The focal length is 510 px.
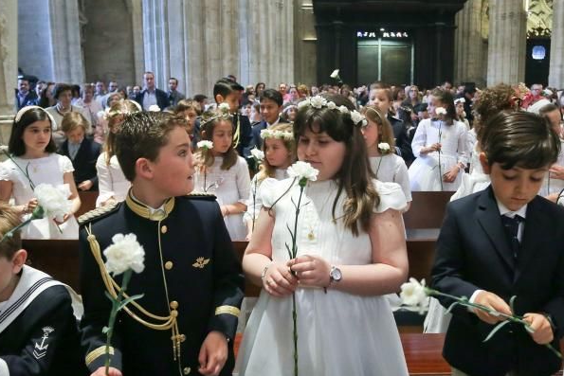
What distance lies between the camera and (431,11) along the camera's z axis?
915 inches

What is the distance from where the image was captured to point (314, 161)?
74.0 inches

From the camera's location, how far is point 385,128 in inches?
156

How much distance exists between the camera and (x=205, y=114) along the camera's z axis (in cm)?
496

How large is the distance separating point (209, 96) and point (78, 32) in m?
10.2

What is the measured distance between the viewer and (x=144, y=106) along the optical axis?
821 cm

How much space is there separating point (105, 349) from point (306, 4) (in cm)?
2731

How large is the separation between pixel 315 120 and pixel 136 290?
0.83 meters

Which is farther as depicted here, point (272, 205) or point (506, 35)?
point (506, 35)

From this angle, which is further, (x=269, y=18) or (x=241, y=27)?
(x=269, y=18)

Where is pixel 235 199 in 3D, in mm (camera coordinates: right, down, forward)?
(-309, 73, 3607)

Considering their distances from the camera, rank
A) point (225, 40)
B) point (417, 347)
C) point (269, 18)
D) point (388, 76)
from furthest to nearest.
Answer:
point (388, 76)
point (269, 18)
point (225, 40)
point (417, 347)

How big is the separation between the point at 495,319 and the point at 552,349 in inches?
5.9

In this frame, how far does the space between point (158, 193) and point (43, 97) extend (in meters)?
8.25

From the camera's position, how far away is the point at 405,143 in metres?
7.34

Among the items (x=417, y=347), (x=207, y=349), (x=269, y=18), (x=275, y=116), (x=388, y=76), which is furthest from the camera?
(x=388, y=76)

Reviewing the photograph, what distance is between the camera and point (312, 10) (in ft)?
86.8

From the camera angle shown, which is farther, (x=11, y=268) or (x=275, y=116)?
(x=275, y=116)

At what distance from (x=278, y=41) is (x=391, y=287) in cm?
2005

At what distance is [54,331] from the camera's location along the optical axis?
162 centimetres

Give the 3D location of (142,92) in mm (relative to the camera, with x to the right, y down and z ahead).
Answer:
(-2211, -1556, 8489)

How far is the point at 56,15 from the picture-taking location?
55.7ft

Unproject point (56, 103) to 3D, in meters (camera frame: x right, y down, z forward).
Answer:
(-3.19, -1.22, 7.69)
